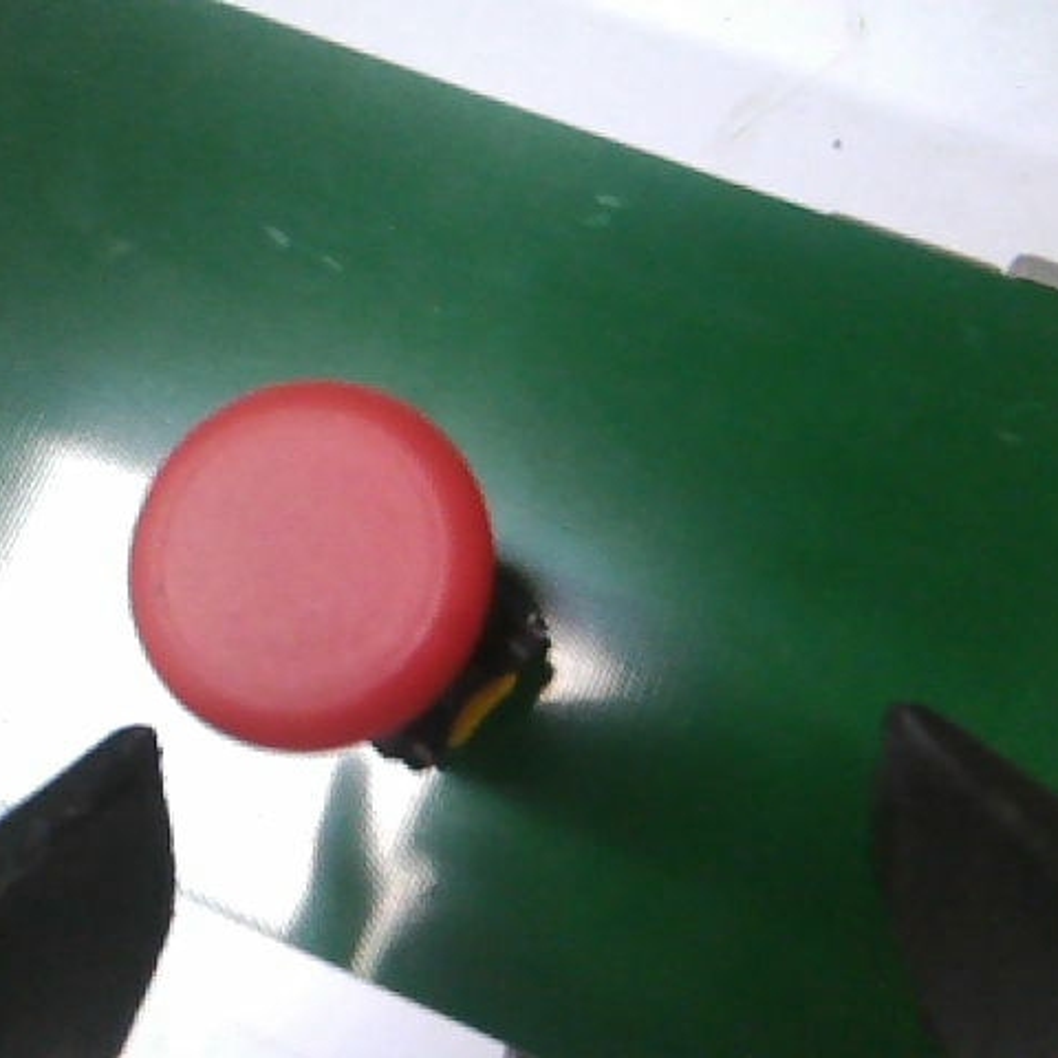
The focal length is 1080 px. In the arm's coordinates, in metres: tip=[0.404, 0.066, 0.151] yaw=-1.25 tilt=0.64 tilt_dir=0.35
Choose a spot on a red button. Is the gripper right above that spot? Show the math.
Red button: pixel (314, 549)
Going straight down, the gripper lands at: (550, 807)
Offset right in the picture ≈ -0.022 m
Offset up in the picture ≈ 0.024 m
Picture right, in the arm's axes = (cos(yaw), sin(yaw)) = (cos(-1.25), sin(-1.25)) = (0.315, -0.949)
Picture up, in the arm's axes = (-sin(yaw), cos(yaw)) = (0.949, 0.315)
Move = offset right * picture right + offset up * picture up = -0.022 * (0.315, -0.949) + 0.024 * (0.949, 0.315) = (0.016, 0.028) m
New position = tip + move = (0.404, 0.066) + (0.016, 0.028) = (0.420, 0.094) m
Distance to move = sqrt(0.016^2 + 0.028^2) = 0.032 m
Lined up (within 0.02 m)? 0.032 >= 0.02, so no
